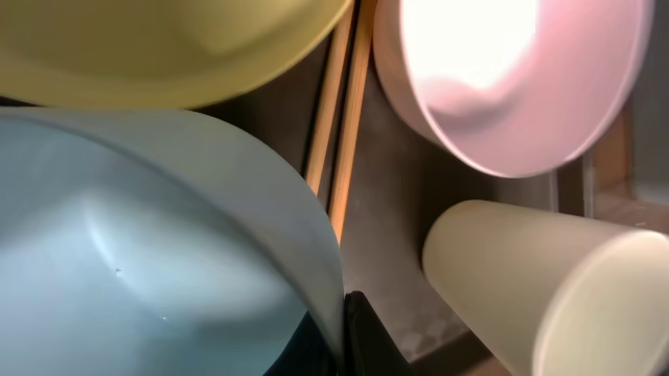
What is the depth value of the spot at (585, 183)? A rough figure will do. Write numbers in words.
Twenty-one centimetres.
Distance from camera: which is greater, the spot at (387, 71) or the spot at (368, 295)?
The spot at (368, 295).
what depth is the spot at (277, 61) at
A rough figure will do. Write numbers in words.
Twelve centimetres.
Distance from camera to the spot at (325, 64): does it exceed 7.8 centimetres?
Yes.
Is the spot at (460, 107) farther from the camera than the spot at (579, 268), or is it the other way around?
The spot at (460, 107).
